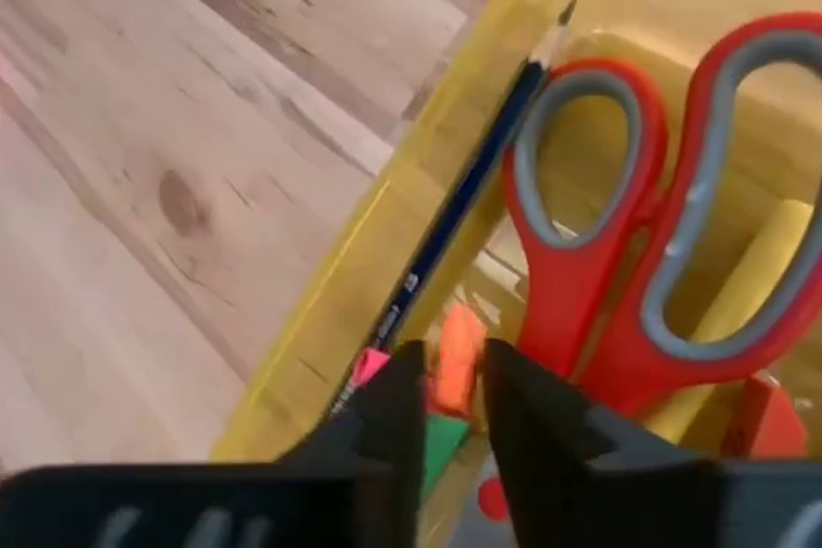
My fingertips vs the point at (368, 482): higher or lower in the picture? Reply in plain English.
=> In the picture, the fingertips appear higher than the point at (368, 482).
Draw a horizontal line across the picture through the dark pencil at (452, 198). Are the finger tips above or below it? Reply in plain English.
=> In the picture, the finger tips are below the dark pencil at (452, 198).
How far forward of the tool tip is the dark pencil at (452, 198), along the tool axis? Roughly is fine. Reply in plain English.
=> Along the tool axis, the dark pencil at (452, 198) sits beyond the tool tip by 4 cm.
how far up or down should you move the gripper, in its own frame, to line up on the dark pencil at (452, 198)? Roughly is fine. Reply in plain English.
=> The gripper's vertical error to the dark pencil at (452, 198), expressed in its own frame, is 3 cm up.
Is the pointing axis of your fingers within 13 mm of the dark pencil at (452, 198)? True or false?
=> false
